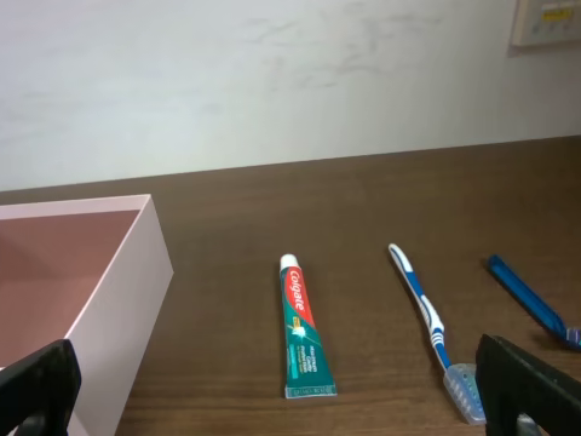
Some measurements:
Could you figure out which of the spot at <346, 23> and the toothpaste tube at pixel <303, 326> is farther away? Answer: The spot at <346, 23>
How far from the toothpaste tube at pixel <303, 326> is the spot at <288, 137>? Round it. Answer: 37 centimeters
camera to the toothbrush at pixel <430, 326> distance pls
Round it. Answer: 30 centimeters
Tell me how far into the scene the blue razor at pixel <544, 309> sits, measured from the camera. Round it. Answer: 32 centimeters
what is distance of the spot at <358, 340> to the camera
Round it. Answer: 31 centimeters
Okay, the spot at <73, 281> versus the spot at <149, 302>: which one's closer to the camera? Answer: The spot at <149, 302>
the depth at the spot at <403, 85>? Round it. Answer: 58 centimeters
